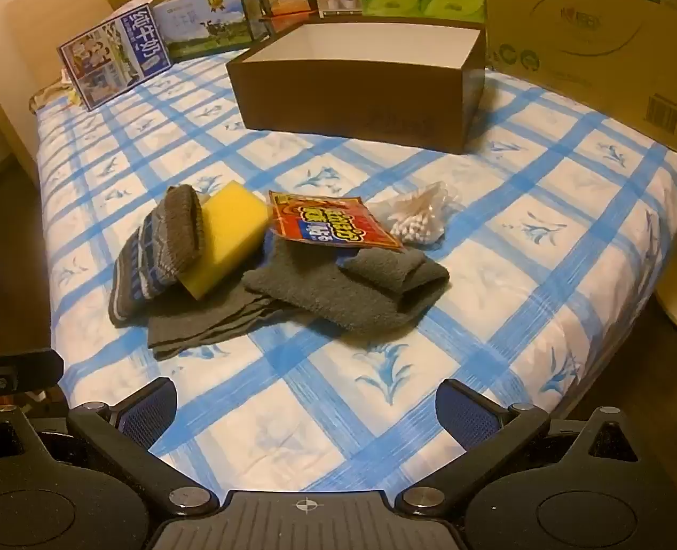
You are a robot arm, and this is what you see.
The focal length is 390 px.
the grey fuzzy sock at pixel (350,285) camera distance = 31.3 centimeters.
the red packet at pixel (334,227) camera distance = 34.0 centimeters.
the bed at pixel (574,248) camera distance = 35.4 centimeters.
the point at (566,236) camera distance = 36.5 centimeters.
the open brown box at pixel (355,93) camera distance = 47.5 centimeters.
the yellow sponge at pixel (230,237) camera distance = 35.4 centimeters.
